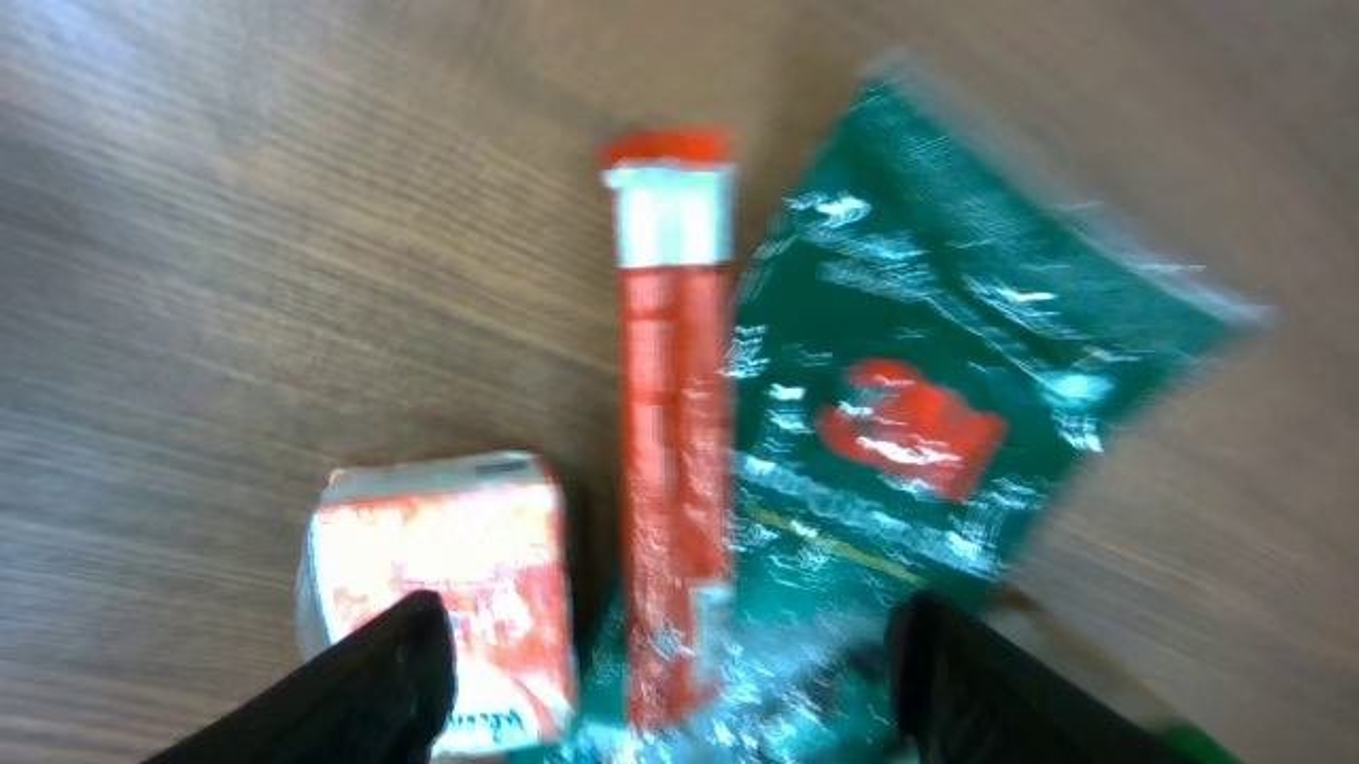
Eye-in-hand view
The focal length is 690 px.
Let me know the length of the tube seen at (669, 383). 15.0 cm
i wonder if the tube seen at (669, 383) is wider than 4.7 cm No
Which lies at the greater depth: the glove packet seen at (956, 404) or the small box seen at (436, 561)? The glove packet
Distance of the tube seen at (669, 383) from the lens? 16.4 cm
